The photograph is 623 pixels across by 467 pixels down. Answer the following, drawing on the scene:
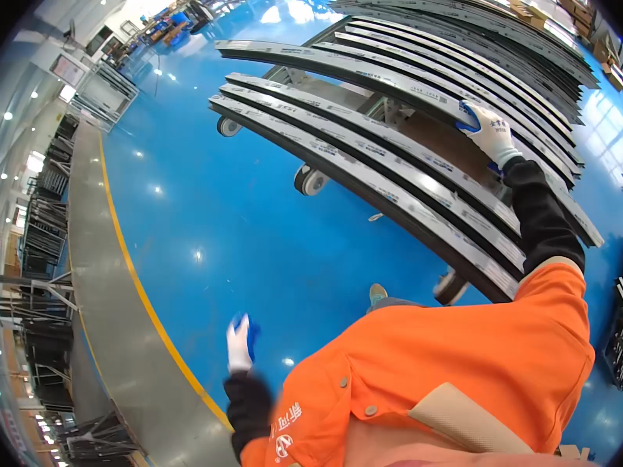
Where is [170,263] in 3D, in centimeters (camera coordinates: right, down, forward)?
(-138.0, 28.1, 202.8)

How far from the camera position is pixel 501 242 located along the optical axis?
15.50 inches

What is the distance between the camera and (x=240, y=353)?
1.482ft

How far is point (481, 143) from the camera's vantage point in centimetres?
34.1

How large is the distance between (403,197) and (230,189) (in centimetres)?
167.4

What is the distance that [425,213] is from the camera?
470mm

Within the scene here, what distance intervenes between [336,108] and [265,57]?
24.7 centimetres

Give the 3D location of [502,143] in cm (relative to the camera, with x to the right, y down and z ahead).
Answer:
(34.5, -16.9, 30.5)

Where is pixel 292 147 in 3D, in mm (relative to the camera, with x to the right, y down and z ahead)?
(-54, -243, 638)

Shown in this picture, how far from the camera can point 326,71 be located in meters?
0.45

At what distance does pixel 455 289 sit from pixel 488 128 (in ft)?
1.18

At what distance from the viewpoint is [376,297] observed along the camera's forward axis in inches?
49.00

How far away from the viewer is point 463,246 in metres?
0.43

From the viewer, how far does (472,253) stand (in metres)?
0.42

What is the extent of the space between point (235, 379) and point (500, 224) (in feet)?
2.21

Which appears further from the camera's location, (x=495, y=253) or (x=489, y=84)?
(x=489, y=84)

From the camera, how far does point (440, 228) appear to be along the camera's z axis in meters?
0.45

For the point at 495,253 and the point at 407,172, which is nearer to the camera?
the point at 495,253

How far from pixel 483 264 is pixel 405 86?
1.314 ft

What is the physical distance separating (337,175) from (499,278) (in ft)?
1.48
